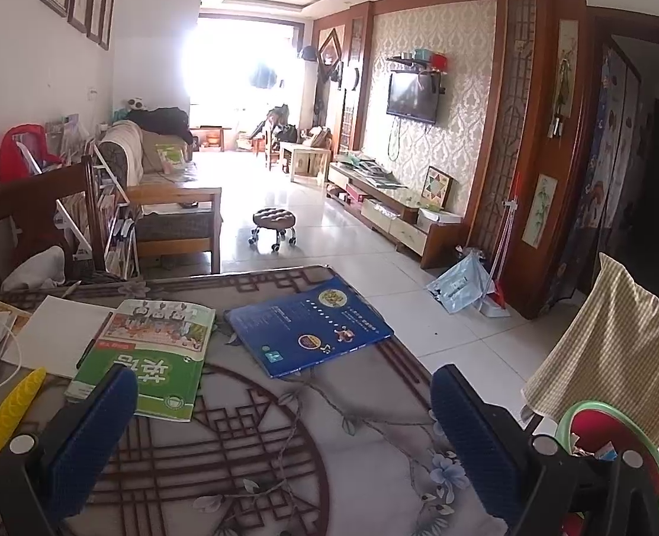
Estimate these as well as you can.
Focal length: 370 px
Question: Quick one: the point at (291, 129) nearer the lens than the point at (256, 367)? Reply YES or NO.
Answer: NO

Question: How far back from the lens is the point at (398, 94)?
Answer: about 3.24 m

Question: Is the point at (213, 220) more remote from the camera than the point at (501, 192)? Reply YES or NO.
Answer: NO

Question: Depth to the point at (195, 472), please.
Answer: about 0.35 m

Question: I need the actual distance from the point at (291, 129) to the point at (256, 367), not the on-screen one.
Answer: about 4.75 m

